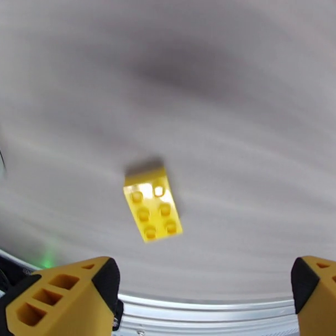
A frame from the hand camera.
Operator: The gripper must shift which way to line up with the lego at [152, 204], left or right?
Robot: Left.
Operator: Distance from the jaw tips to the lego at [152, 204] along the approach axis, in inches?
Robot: Roughly 2.7 in.
